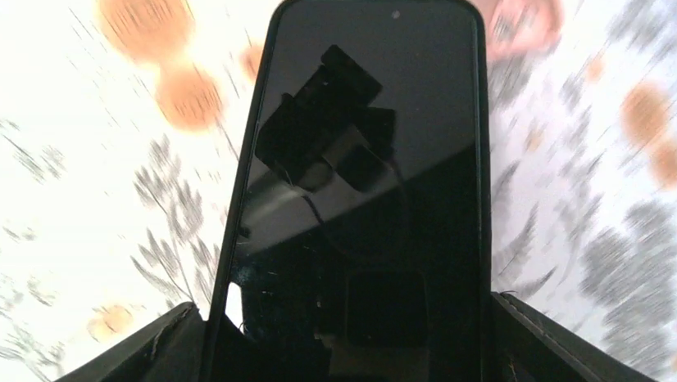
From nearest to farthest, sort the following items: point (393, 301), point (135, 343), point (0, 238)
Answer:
point (135, 343) < point (393, 301) < point (0, 238)

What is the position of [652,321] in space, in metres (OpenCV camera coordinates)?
(0.220, 0.092, 0.244)

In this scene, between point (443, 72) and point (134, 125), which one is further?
point (134, 125)

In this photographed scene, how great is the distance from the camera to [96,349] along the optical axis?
0.15m

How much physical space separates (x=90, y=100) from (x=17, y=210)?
55 millimetres

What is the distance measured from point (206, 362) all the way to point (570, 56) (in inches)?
10.10

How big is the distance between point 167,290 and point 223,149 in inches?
2.78

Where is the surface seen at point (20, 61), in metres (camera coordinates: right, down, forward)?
(-0.132, -0.054, 0.145)

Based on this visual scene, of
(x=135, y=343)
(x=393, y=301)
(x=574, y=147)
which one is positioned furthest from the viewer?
(x=574, y=147)

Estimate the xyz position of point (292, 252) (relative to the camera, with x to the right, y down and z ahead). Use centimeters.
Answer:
(-1.3, 1.7, 9.7)

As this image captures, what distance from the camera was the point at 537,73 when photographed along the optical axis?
0.21 m

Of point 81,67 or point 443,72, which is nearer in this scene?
point 443,72

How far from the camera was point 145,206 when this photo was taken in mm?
159

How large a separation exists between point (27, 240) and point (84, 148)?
45 mm

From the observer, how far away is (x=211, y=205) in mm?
166

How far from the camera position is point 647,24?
0.24m

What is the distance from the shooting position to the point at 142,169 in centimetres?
15.8

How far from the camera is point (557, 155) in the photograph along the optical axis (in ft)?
0.72

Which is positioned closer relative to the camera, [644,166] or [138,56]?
[138,56]

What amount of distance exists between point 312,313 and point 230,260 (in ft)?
0.09

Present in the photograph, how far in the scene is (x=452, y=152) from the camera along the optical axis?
0.10 meters

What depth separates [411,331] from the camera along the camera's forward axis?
0.294ft

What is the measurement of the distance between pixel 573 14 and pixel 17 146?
0.30 metres
